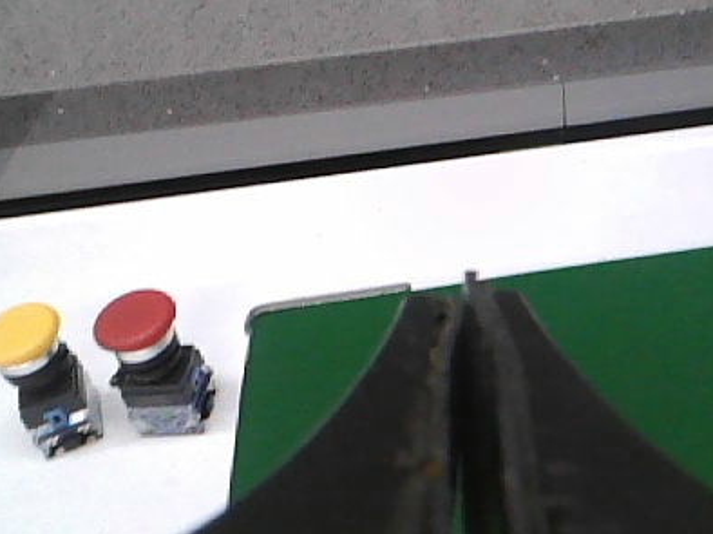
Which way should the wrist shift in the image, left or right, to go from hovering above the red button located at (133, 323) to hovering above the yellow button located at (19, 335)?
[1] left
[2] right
1
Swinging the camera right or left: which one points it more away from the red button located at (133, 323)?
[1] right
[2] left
1
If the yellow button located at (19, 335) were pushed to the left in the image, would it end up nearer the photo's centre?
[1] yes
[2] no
2
